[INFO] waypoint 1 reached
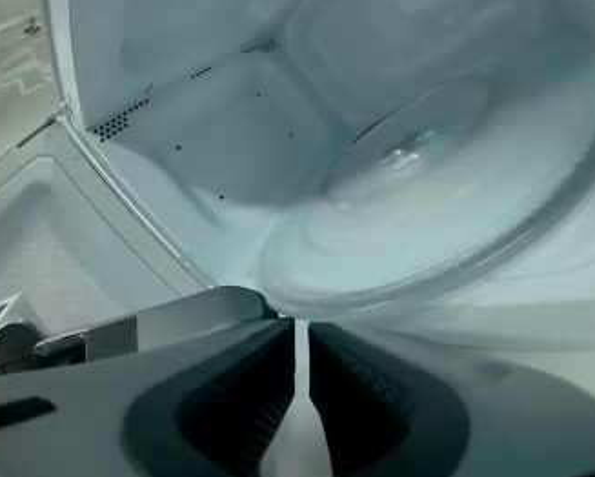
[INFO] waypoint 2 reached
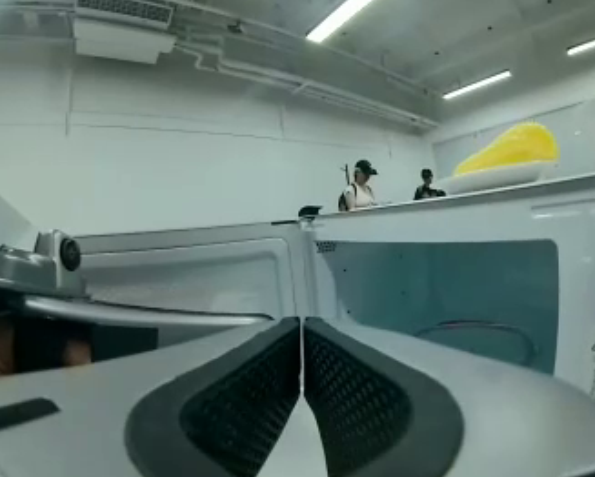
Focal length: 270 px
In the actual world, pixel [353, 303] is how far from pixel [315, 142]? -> 353.7 centimeters
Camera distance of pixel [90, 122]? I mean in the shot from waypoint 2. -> 229.1 centimeters
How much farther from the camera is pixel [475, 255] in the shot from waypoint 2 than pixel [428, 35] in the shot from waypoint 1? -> 20.6 centimeters
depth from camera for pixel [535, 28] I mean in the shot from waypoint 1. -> 13.5 centimeters
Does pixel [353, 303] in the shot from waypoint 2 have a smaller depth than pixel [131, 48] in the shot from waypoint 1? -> no
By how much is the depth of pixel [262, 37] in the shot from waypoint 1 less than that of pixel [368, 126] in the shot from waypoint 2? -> 387.9 centimeters
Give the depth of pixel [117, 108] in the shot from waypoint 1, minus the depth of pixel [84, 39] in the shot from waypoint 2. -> -167.3 centimeters
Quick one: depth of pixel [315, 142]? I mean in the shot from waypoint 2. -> 365.4 centimeters
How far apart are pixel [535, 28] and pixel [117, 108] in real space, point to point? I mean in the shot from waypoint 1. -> 35.2 centimeters
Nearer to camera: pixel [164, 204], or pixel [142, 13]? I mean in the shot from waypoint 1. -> pixel [142, 13]
